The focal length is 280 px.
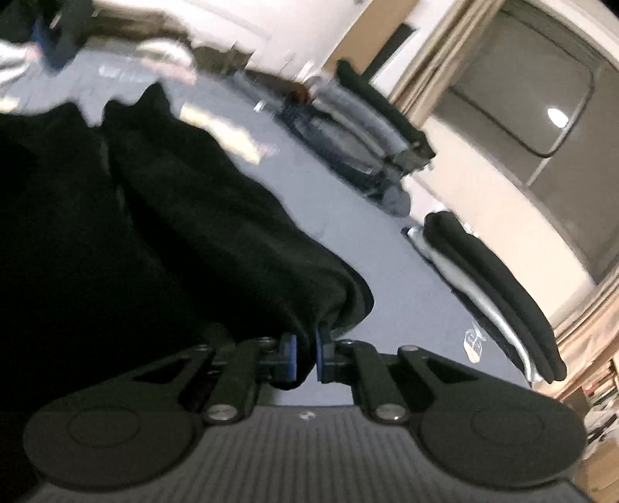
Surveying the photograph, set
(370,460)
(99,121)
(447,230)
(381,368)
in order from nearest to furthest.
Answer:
(370,460) < (381,368) < (99,121) < (447,230)

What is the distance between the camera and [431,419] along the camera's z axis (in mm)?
51

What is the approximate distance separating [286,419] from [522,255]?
5.791 feet

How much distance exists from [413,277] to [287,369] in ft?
1.602

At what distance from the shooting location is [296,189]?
0.548 metres

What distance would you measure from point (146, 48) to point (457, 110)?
1.709 metres

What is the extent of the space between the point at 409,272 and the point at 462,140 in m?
1.363

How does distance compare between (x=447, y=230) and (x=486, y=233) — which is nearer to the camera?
(x=447, y=230)

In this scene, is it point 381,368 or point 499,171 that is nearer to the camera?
point 381,368

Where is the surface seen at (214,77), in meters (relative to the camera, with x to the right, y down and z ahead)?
(-0.403, -0.794, 1.037)

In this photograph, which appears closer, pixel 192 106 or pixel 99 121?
pixel 99 121

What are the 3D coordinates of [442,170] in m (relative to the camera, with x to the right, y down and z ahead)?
(0.814, -0.532, 1.529)

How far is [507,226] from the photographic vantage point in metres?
1.350

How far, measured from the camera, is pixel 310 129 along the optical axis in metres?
0.847

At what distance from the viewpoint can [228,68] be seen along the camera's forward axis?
1092 mm

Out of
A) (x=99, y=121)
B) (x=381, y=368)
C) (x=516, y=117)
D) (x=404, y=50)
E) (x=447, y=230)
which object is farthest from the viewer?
(x=404, y=50)

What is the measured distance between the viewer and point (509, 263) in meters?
1.363

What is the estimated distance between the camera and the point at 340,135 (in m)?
0.809

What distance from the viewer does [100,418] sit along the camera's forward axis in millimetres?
44

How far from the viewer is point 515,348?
530mm

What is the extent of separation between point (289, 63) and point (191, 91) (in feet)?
4.061

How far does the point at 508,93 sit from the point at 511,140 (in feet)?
1.058

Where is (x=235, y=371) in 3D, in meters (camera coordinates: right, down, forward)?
(-0.020, 0.032, 0.076)
